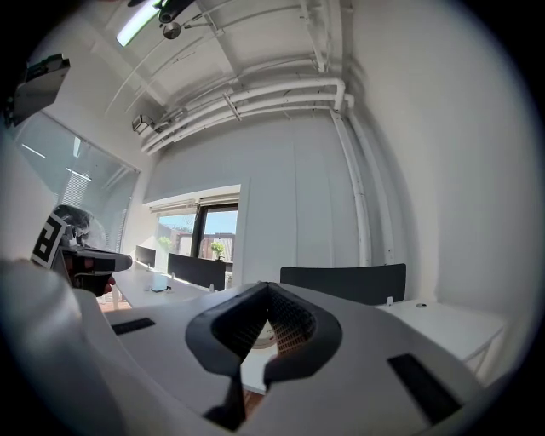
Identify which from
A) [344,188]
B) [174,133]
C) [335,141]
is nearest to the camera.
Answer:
[344,188]

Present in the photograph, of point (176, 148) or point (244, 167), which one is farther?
point (176, 148)

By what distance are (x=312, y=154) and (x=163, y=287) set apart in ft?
5.937

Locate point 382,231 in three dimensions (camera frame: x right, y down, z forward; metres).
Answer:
(0.886, 0.097, 0.827)

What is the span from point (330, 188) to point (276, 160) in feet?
2.071

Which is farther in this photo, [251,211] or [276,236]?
[251,211]

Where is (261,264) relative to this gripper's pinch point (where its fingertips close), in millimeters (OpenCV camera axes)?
(-69, 336, 957)

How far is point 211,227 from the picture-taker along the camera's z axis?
5.282ft

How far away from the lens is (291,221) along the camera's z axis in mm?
1097

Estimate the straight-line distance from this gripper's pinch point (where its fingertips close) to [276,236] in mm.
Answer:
996

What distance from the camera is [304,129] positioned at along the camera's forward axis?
133.1 centimetres

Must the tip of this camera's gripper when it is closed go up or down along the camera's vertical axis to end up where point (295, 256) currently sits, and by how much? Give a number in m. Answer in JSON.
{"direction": "down", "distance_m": 0.256}

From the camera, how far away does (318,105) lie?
1266 millimetres

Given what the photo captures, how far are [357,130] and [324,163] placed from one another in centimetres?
62.0

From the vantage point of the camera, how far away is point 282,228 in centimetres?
110.1

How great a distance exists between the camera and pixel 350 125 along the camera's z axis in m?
1.213

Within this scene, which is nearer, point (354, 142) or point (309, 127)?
point (354, 142)

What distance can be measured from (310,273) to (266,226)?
0.565m

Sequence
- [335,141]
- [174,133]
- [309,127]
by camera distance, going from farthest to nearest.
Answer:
[174,133] > [309,127] > [335,141]

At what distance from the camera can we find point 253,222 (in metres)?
1.178

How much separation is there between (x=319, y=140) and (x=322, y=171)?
1.367 feet

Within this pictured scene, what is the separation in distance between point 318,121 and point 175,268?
7.607 ft

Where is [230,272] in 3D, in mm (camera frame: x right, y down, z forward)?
(-441, 591, 1314)

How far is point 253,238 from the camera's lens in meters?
1.141

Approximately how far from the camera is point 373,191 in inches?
38.13

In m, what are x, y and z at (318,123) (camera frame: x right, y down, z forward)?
(0.578, -1.163, 1.310)

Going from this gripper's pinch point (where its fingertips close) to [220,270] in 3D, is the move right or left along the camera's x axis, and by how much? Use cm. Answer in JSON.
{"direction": "left", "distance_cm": 37.6}
